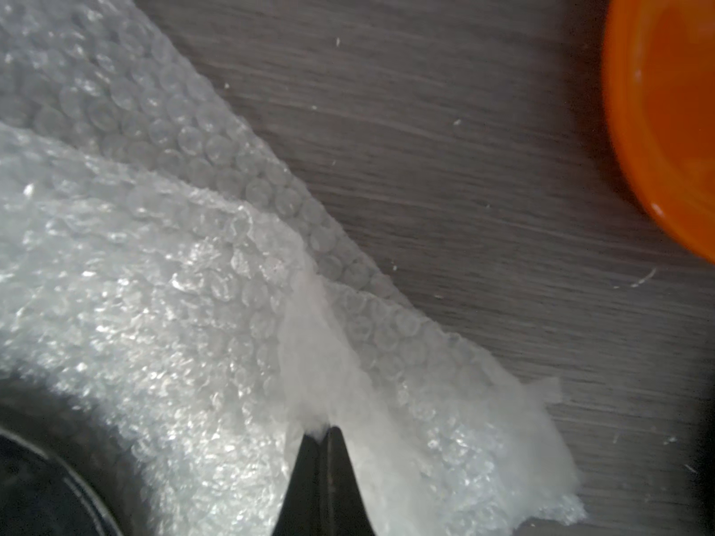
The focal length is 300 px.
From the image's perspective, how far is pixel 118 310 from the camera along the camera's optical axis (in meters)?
0.090

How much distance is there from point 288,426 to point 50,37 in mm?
135

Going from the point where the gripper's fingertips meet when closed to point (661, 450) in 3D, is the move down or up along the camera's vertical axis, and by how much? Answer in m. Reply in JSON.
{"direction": "down", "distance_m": 0.023}

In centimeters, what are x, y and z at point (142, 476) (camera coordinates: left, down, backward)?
(7.8, 7.1, -10.2)

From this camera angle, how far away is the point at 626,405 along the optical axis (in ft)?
0.456

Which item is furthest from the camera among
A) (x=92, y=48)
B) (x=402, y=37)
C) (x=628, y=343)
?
(x=628, y=343)

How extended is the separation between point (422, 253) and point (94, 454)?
138 millimetres

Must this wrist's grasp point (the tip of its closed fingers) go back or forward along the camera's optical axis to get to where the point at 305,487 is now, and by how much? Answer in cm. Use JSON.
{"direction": "back", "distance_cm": 2.4}

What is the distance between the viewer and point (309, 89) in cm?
11.1

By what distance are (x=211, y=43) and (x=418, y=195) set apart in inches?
3.62

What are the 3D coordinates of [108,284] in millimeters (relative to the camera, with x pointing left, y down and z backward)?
(78, 5, -88)

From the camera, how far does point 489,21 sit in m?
0.116

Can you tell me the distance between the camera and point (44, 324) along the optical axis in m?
0.086

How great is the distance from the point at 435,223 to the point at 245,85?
0.086m

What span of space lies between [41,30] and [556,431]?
0.227 meters

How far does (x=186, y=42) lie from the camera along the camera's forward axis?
102mm

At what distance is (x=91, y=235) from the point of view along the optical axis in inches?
3.29

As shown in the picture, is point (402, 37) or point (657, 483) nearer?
point (402, 37)

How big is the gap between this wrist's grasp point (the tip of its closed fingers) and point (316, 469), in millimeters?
16

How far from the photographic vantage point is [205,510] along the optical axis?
0.107m

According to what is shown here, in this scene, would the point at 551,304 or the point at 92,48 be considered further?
the point at 551,304

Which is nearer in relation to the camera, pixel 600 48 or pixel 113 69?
pixel 113 69

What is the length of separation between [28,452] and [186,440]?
5.1 cm

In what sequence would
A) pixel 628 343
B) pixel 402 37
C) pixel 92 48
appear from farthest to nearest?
pixel 628 343 → pixel 402 37 → pixel 92 48

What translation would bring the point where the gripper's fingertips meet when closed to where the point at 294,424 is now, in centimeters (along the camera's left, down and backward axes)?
(1.5, 0.1, -1.0)

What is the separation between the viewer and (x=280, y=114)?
0.361ft

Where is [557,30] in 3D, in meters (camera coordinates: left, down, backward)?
(-0.074, -0.082, -0.119)
